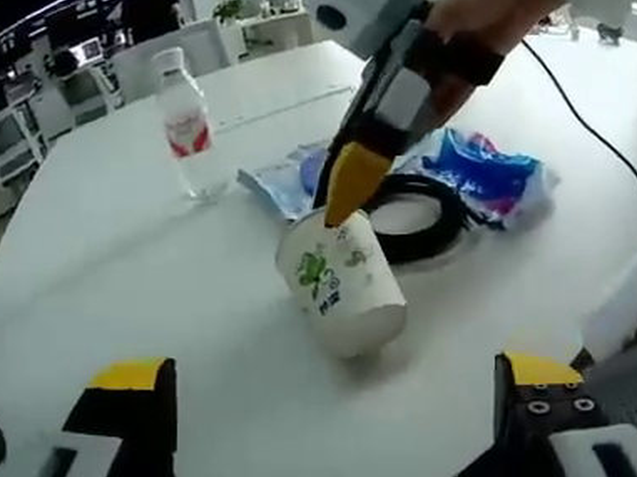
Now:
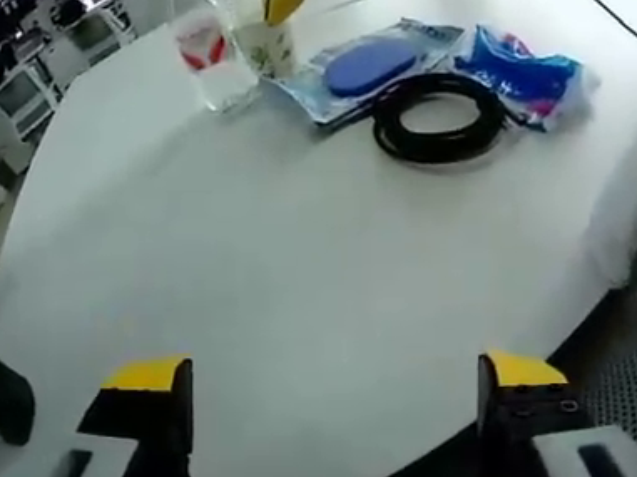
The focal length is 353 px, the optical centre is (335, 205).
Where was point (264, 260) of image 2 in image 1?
[236, 347]
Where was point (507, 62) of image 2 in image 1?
[472, 162]
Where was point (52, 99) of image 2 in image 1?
[36, 149]
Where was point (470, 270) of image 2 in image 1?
[426, 363]
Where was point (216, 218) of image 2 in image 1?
[191, 303]
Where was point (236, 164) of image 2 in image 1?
[212, 253]
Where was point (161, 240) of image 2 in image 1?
[138, 318]
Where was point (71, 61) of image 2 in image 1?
[58, 114]
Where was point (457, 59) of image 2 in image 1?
[424, 159]
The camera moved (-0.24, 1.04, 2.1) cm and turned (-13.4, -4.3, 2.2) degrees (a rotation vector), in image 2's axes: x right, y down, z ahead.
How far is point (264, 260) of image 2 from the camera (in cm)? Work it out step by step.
Same point in image 1: (236, 347)
Lens distortion: too large to triangulate
Depth ≈ 22.8 cm
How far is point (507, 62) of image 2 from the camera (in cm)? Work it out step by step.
Same point in image 1: (472, 162)
Lens distortion: too large to triangulate
Depth ≈ 28.4 cm
